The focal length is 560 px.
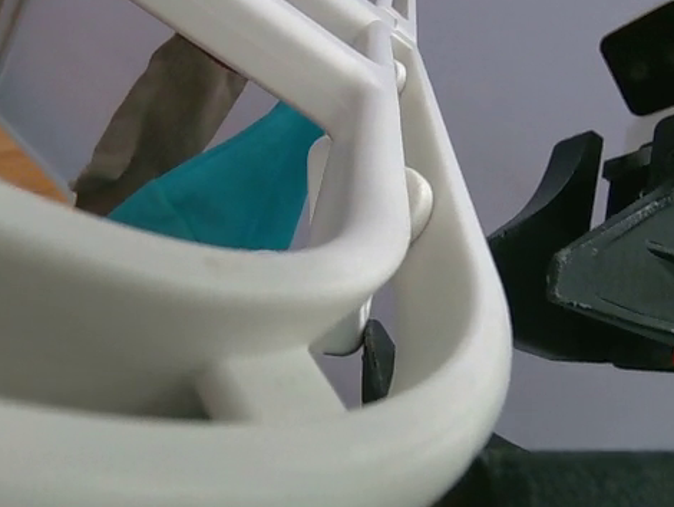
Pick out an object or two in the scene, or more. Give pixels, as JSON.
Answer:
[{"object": "rail", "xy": [303, 289]}, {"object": "taupe cloth", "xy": [159, 102]}]

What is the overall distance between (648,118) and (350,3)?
156mm

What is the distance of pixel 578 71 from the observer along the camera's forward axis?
1.781 feet

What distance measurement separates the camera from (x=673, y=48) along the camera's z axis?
224 mm

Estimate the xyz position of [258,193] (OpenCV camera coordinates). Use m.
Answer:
(-0.040, -0.031, 0.290)

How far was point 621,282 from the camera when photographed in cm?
14.0

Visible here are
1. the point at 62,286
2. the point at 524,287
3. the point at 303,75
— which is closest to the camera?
the point at 62,286

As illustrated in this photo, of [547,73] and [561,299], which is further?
[547,73]

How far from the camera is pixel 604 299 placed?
0.137m

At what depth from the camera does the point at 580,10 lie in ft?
1.741

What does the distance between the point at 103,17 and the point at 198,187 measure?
0.517 metres

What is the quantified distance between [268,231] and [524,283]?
13.8 cm

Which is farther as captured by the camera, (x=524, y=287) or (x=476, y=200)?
(x=476, y=200)

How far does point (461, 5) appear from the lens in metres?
0.557

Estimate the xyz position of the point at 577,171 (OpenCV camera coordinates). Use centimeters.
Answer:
(9.6, -3.3, 22.3)

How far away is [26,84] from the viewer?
764 millimetres

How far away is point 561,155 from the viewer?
24.0cm

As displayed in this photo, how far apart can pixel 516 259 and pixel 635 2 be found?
0.443m
